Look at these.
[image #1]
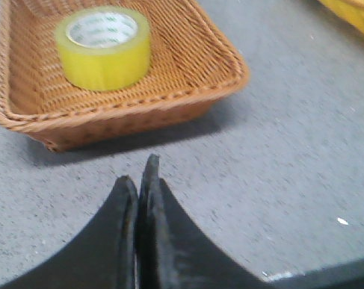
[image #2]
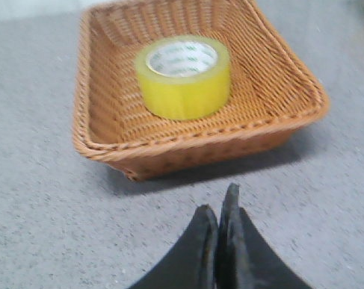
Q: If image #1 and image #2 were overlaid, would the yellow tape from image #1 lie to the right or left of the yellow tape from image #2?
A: Left
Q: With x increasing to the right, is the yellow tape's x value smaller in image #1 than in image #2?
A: Yes
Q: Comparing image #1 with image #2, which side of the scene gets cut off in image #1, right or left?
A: Left
